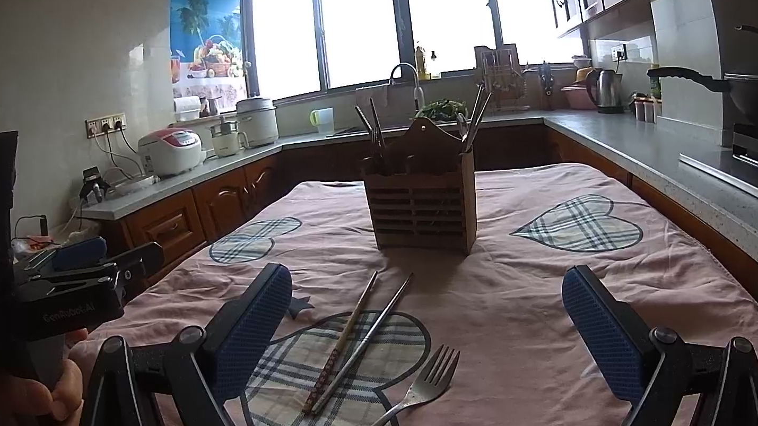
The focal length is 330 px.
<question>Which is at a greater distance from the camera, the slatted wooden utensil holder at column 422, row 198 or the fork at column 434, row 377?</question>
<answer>The slatted wooden utensil holder</answer>
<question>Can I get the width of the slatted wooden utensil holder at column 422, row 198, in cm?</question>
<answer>15.5 centimeters</answer>
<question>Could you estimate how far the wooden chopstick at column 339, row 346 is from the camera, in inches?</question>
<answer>10.7 inches</answer>
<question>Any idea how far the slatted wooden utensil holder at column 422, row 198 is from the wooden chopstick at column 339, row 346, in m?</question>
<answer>0.225 meters</answer>
